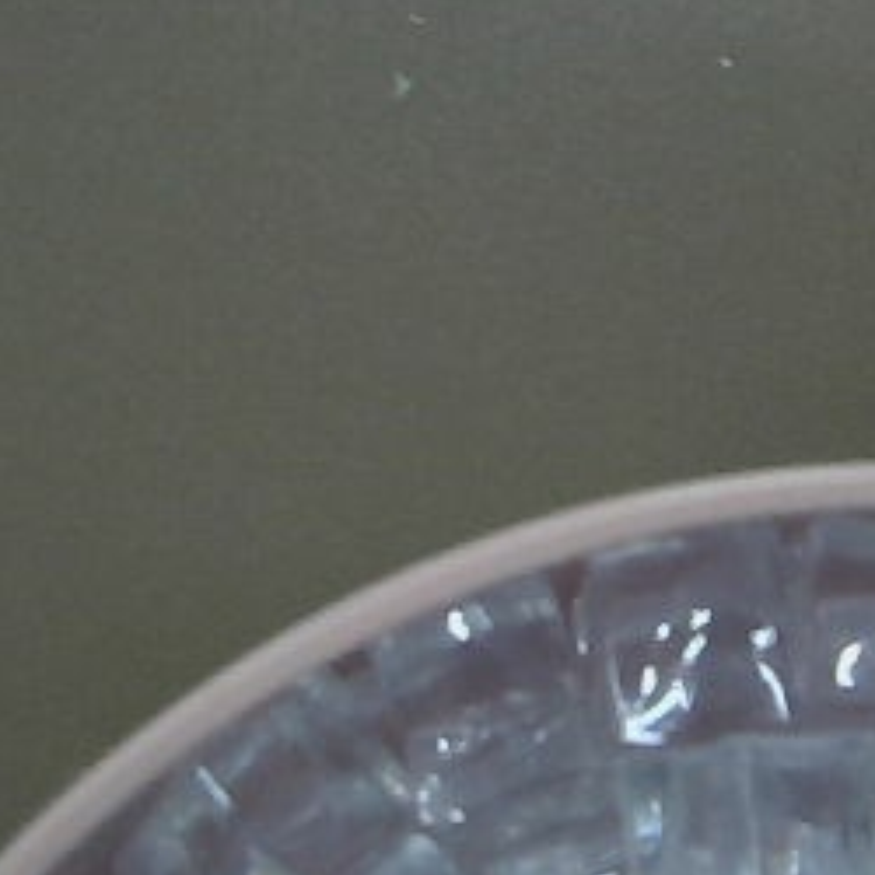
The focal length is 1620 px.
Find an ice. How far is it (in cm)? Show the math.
Position in the image: (684, 617)
Edges: (584, 649), (782, 627)
Span in the image = sqrt((782 - 584)^2 + (649 - 627)^2) = 199 px
True span: about 2.0 cm
Distance from the camera = focal length * true span / span in the image = 1620 * 2.0 / 199 = 16.3 cm
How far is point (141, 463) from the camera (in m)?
0.224
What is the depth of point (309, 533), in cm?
22.6
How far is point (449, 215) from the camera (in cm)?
22.8
